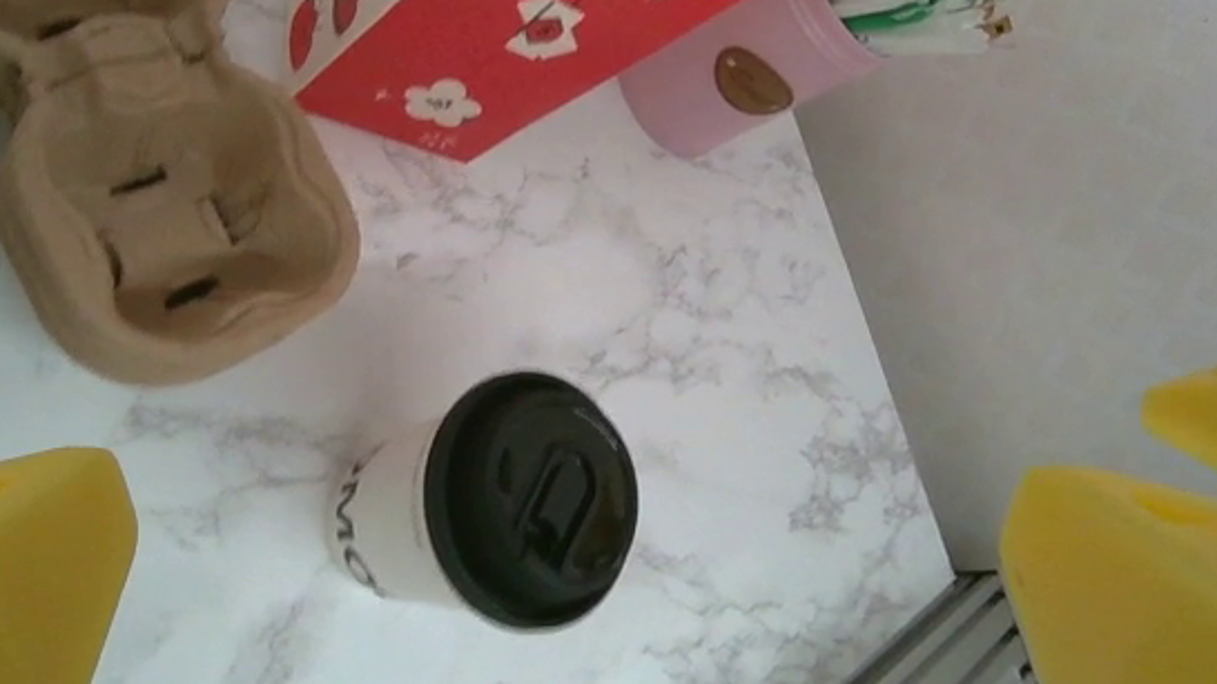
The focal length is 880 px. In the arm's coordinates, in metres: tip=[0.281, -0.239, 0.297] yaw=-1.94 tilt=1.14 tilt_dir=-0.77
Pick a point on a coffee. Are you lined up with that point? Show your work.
Coffee: at (520, 497)
Where the gripper would land if lowered vertically: (19, 604)
Gap right in the image ≈ 0.116 m
Gap up in the image ≈ 0.035 m
Image right, in the arm's axes = (cos(yaw), sin(yaw)) = (cos(-1.94), sin(-1.94)) = (-0.361, -0.933)
Image up, in the arm's axes = (-sin(yaw), cos(yaw)) = (0.933, -0.361)
Move = gap right × image right + gap up × image up = 0.116 × (-0.361, -0.933) + 0.035 × (0.933, -0.361) = (-0.009, -0.121) m
Goal = tip + move = (0.281, -0.239) + (-0.009, -0.121) = (0.272, -0.360) m
Distance to move = √((-0.009)² + (-0.121)²) = 0.121 m
Lined up (within 0.02 m)? 0.121 ≥ 0.02, so no
